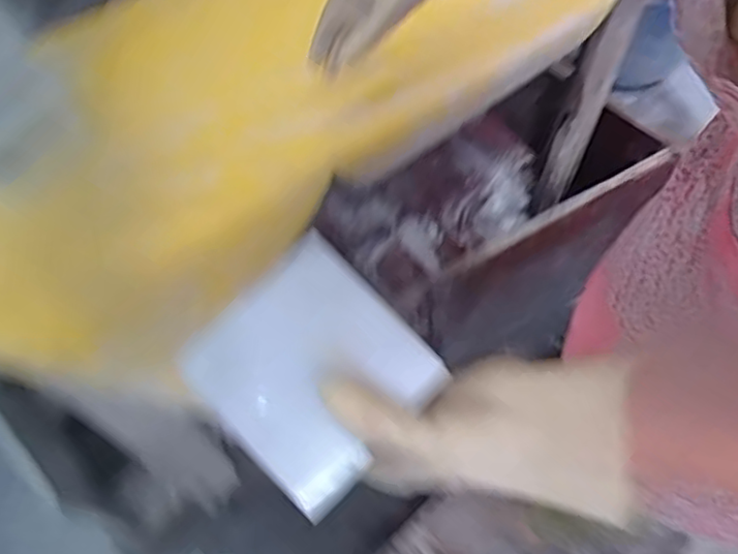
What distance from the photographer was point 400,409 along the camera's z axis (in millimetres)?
335

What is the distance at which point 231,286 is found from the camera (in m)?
0.62

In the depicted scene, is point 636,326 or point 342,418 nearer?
point 342,418

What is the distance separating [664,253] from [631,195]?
62.5 centimetres

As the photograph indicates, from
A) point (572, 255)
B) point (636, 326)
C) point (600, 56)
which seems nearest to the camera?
point (636, 326)

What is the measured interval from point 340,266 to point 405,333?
0.167 feet

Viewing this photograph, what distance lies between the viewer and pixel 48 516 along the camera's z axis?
1.08 meters

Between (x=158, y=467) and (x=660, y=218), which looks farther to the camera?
(x=158, y=467)

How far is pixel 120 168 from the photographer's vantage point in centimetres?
59.7

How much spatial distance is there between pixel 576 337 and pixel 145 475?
0.74 meters

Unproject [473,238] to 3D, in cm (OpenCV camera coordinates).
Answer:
(18.1, -6.7, 114.4)

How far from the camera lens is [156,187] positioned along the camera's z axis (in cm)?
58.9

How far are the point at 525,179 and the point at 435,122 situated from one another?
510 millimetres

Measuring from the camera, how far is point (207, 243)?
1.947ft

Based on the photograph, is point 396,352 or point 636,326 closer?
point 396,352

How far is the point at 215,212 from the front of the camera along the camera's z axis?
600mm

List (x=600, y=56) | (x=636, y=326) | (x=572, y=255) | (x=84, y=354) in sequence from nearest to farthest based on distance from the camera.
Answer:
(x=84, y=354) < (x=636, y=326) < (x=600, y=56) < (x=572, y=255)

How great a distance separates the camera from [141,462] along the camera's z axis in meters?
1.07

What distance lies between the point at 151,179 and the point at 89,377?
18.5cm

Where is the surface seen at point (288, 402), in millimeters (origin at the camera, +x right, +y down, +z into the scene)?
(-41, 64, 337)

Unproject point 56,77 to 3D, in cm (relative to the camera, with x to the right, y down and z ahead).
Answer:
(-27.1, -17.3, 57.4)

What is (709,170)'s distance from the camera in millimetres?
558

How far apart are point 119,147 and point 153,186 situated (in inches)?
2.28
